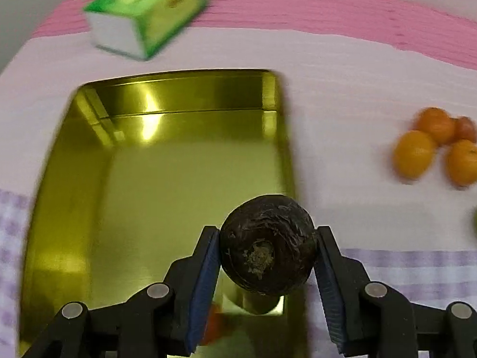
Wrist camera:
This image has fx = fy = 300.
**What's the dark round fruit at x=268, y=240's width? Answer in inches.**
1.4 inches.

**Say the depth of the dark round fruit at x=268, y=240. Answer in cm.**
9.6 centimetres.

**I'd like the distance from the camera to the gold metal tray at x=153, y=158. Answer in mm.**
220 millimetres.

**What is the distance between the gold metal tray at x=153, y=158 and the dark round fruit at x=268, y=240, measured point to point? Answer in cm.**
15.6 centimetres.

